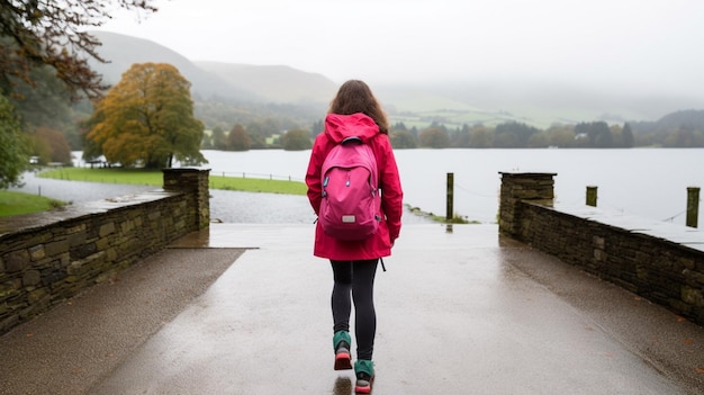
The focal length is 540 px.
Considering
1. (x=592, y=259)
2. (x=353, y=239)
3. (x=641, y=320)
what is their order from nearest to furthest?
1. (x=353, y=239)
2. (x=641, y=320)
3. (x=592, y=259)

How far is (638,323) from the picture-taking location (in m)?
4.34

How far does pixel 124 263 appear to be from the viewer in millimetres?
6355

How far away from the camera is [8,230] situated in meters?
4.21

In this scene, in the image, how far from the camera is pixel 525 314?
4578 mm

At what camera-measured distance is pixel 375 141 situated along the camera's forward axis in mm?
3004

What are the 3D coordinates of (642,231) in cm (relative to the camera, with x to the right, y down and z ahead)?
(274, 32, 507)

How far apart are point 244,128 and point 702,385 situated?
7779cm

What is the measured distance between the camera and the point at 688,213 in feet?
46.6

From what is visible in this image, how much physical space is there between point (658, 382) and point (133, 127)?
146ft

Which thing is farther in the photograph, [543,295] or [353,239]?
[543,295]

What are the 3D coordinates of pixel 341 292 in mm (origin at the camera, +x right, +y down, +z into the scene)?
(-64, 566, 3230)

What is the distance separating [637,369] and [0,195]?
23555 millimetres

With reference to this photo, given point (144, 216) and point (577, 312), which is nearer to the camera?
point (577, 312)

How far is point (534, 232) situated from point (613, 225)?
97.0 inches

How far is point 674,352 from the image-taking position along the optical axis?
3711 millimetres

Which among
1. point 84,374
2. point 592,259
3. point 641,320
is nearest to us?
point 84,374

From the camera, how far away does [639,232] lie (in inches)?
198

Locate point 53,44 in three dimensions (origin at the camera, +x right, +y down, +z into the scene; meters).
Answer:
(-5.86, -3.00, 10.59)

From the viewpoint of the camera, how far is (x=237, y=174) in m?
50.4

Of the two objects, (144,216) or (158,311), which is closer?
(158,311)

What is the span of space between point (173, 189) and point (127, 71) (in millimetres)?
39566

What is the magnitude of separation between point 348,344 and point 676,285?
3.07 m
